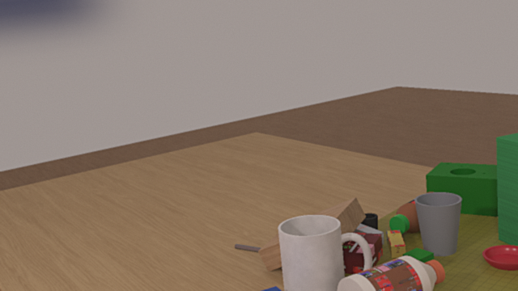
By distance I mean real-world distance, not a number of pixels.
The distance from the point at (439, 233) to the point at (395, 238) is 7.1 cm.
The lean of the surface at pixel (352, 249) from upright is 88°.
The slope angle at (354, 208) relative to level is 66°.
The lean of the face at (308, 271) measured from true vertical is 0°.
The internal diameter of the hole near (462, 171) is 4.4 cm.
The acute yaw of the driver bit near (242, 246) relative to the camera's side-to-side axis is 34°.
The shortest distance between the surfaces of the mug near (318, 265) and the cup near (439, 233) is 15.5 cm.
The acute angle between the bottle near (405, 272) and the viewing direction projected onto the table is 61°.
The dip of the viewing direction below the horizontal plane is 12°.
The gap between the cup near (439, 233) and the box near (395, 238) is 2.7 cm.
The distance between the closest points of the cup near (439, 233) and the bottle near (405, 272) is 10.9 cm.
